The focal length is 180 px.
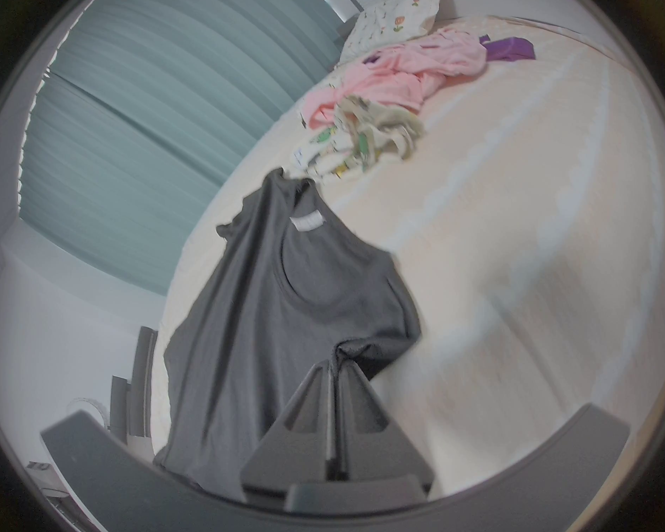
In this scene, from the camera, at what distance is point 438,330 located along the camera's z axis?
9.1 cm

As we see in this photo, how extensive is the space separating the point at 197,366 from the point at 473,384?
0.33 metres

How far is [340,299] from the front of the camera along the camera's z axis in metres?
0.13

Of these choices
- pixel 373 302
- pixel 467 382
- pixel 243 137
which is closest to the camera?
pixel 467 382

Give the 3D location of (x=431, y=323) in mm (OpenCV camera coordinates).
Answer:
(57, 33, 95)

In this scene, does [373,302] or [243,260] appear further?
[243,260]

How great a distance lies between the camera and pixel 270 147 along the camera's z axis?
1.877ft

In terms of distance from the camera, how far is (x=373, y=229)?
147 millimetres

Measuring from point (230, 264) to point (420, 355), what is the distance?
0.30 metres

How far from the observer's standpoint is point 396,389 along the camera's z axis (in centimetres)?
8.8

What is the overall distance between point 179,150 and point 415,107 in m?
1.70

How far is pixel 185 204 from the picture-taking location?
1.33m

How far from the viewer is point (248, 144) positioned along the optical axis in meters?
1.20

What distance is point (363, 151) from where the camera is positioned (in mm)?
161

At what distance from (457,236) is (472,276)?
0.094ft

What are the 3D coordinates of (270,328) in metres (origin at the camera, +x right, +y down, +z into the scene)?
(-0.058, 0.058, 0.160)

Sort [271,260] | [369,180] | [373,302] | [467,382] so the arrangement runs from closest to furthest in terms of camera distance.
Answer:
[467,382] → [373,302] → [369,180] → [271,260]

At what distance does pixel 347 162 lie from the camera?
0.18 m

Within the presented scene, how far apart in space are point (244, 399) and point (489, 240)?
23.5cm

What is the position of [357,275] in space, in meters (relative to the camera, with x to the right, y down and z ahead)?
(0.018, 0.007, 0.129)

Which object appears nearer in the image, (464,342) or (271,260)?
(464,342)

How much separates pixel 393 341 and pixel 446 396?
0.04m

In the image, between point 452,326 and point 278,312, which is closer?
point 452,326
